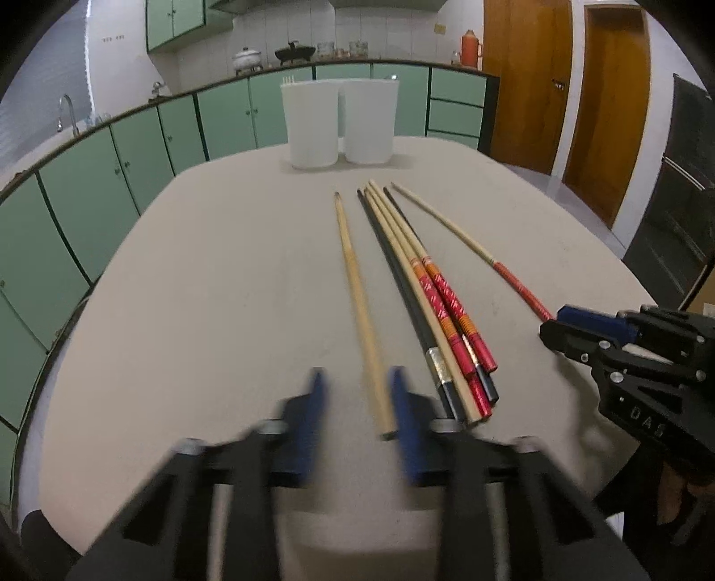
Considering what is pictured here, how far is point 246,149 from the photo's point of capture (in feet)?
5.550

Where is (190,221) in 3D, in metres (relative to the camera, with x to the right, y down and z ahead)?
(-0.183, -0.091, 0.250)

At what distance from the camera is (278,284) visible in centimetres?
17.7

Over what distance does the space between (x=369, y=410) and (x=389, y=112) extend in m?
0.346

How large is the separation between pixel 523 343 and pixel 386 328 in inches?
3.31

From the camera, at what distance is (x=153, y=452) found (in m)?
0.095

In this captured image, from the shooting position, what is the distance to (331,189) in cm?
27.9

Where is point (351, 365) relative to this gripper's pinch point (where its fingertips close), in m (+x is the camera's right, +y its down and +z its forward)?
(-0.003, -0.004, 0.005)

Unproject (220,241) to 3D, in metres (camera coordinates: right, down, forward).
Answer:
(-0.120, -0.056, 0.217)

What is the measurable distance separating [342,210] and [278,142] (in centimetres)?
185.5

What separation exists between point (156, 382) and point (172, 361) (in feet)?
0.056

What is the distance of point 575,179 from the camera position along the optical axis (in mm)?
1774

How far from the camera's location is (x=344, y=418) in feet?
0.381

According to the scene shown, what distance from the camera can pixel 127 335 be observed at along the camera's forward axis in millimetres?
145

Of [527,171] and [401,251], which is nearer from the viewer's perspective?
[401,251]

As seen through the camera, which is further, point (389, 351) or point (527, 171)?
point (527, 171)

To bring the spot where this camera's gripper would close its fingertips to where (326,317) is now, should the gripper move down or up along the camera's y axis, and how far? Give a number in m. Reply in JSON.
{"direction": "up", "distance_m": 0.027}

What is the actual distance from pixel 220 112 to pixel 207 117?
4.82 inches

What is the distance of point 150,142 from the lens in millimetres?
1080

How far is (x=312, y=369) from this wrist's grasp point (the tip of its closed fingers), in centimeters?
2.2

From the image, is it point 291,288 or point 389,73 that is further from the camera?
point 389,73

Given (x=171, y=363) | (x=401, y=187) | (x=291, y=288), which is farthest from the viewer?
(x=401, y=187)

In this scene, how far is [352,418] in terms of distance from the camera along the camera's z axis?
11.6 cm

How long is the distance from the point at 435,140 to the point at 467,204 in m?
0.305

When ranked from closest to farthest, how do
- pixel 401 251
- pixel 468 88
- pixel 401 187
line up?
pixel 401 251, pixel 401 187, pixel 468 88

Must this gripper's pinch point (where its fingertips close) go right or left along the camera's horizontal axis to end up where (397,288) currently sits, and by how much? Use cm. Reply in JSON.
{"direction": "right", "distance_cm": 2.6}

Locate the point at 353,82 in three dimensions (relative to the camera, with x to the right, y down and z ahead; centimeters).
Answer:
(-0.5, -26.6, 24.9)
